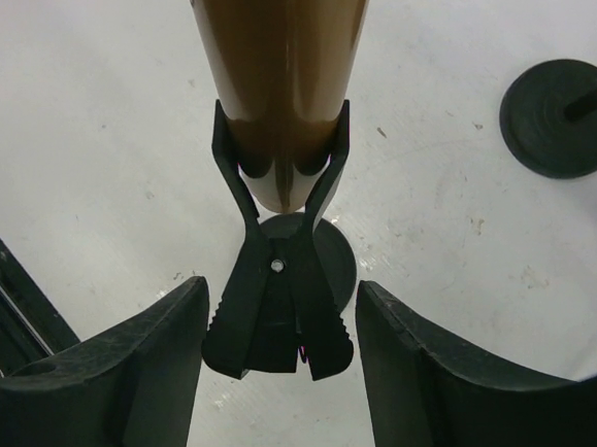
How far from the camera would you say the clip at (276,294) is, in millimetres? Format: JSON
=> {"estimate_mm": 126}
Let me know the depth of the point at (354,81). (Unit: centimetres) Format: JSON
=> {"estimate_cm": 44}
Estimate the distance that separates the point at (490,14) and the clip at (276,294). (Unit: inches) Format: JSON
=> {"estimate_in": 17}
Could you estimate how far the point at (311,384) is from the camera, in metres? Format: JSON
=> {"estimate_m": 0.41}
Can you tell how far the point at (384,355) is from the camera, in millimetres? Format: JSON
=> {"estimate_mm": 100}
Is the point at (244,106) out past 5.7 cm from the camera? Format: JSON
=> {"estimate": true}
